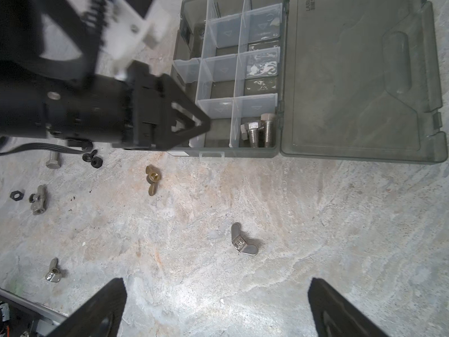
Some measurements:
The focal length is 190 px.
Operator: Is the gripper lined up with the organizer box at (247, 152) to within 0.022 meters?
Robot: nope
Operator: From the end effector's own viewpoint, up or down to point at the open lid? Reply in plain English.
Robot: Looks like up.
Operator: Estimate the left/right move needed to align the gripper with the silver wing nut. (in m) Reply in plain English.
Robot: Something like 0.043 meters right.
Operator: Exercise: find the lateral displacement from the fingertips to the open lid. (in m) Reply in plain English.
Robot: Close to 0.230 meters right.
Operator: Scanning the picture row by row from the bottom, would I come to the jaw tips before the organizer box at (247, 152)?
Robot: Yep.
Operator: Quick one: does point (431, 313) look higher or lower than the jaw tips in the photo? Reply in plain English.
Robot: In the photo, point (431, 313) appears lower than the jaw tips.
